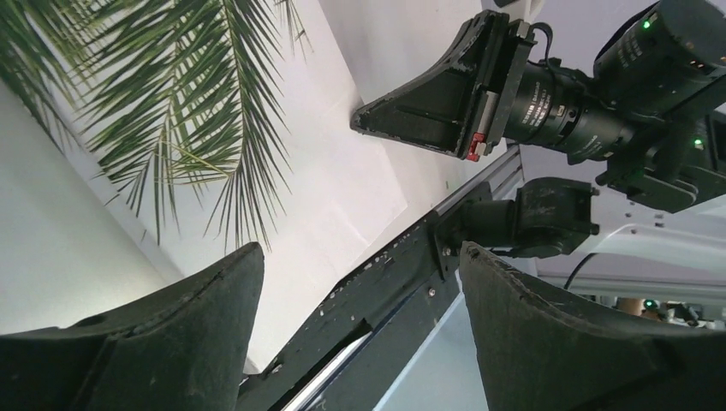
### Compute the depth of the spot at column 416, row 205 in camera coordinates. (in mm)
423 mm

### Which is the more faraway one, the spot at column 38, row 175 or the spot at column 364, row 58?
the spot at column 364, row 58

### What's the distance to the spot at column 64, row 245 from the camera position, in mm?
144 mm

### Given the spot at column 510, row 271 and the spot at column 393, row 256, return the one closer to the camera.
the spot at column 510, row 271

